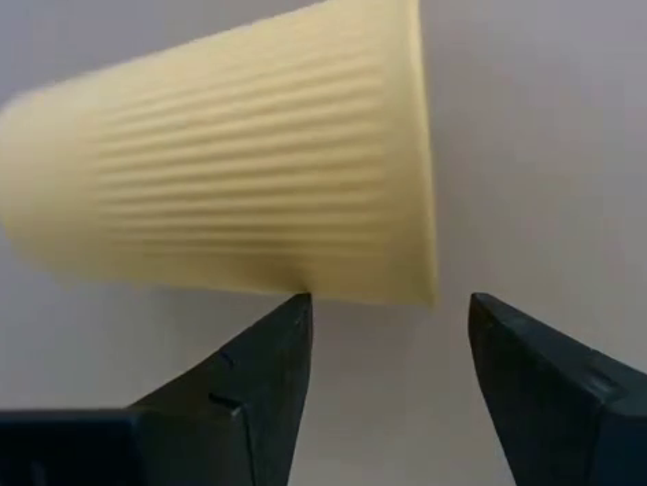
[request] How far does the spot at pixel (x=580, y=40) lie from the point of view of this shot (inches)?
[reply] approximately 6.5 inches
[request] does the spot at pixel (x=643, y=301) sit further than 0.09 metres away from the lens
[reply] yes
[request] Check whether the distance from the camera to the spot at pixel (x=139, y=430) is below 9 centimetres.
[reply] yes
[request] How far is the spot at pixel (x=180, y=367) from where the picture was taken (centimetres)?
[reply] approximately 20.1 centimetres
